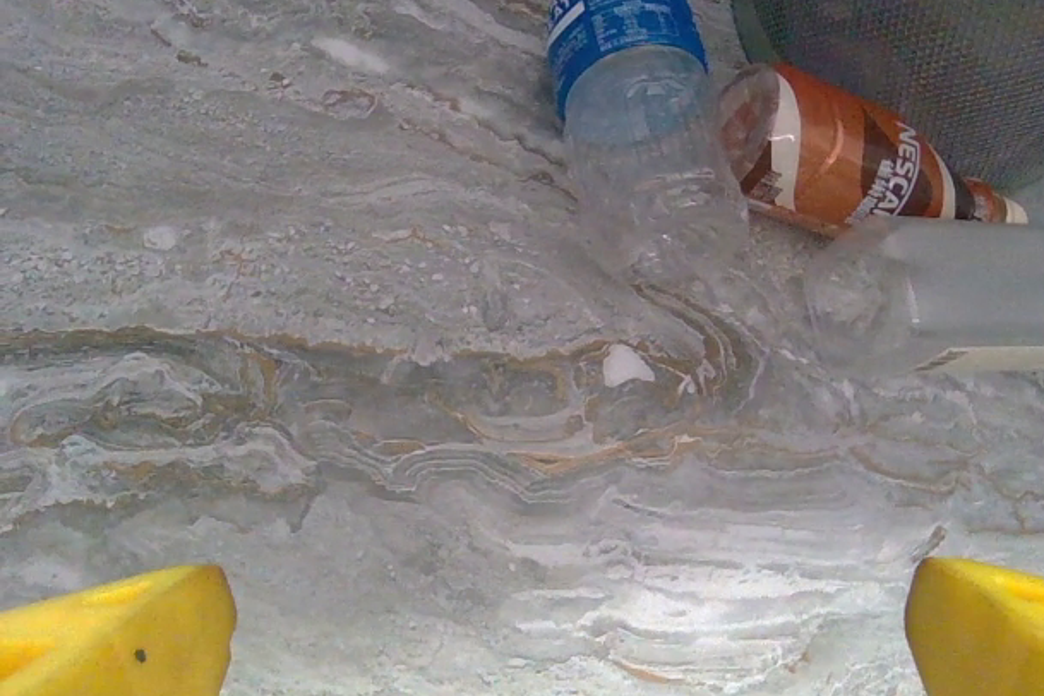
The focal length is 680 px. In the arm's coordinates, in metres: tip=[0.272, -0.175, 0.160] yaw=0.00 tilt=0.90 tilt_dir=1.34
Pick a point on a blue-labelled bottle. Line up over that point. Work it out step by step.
Blue-labelled bottle: pixel (630, 81)
Where the gripper would land: (444, 626)
Error right in the picture ≈ 0.050 m
Error up in the picture ≈ 0.189 m
Picture right, in the arm's axes = (cos(yaw), sin(yaw)) = (cos(0.00), sin(0.00)) = (1.000, 0.000)
Picture up, in the arm's axes = (-sin(yaw), cos(yaw)) = (0.000, 1.000)
Move = error right × picture right + error up × picture up = 0.050 × (1.000, 0.000) + 0.189 × (0.000, 1.000) = (0.050, 0.189) m
New position = tip + move = (0.272, -0.175) + (0.050, 0.189) = (0.322, 0.014) m
Length of the move = √(0.050² + 0.189²) = 0.196 m
Lined up already (within 0.02 m)? 0.196 ≥ 0.02, so no
